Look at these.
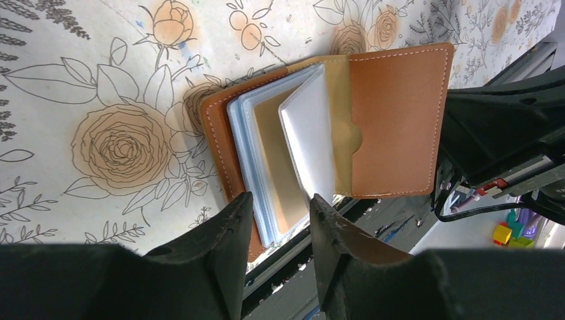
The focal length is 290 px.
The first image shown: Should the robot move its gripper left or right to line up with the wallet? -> Right.
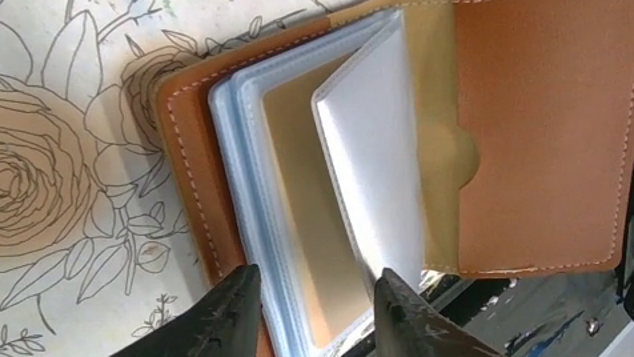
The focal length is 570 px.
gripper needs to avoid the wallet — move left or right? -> Left.
